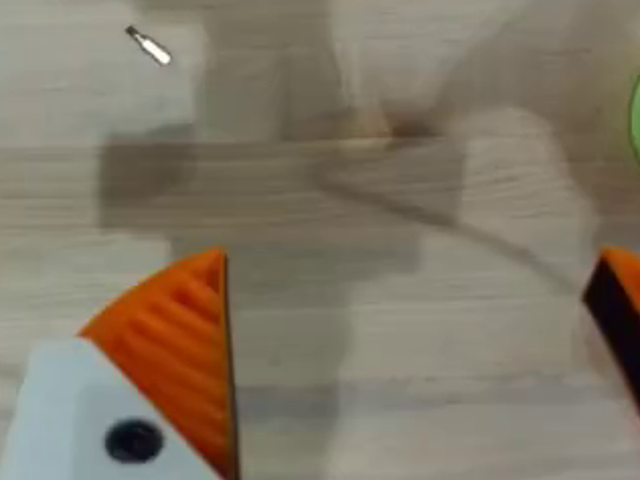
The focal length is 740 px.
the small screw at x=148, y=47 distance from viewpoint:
35.6 cm.
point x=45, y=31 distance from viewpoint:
34.3 cm.
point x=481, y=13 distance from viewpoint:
39.5 cm.
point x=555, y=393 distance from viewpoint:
43.6 cm.
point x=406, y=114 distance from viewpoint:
39.3 cm.
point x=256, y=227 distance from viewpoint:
38.2 cm.
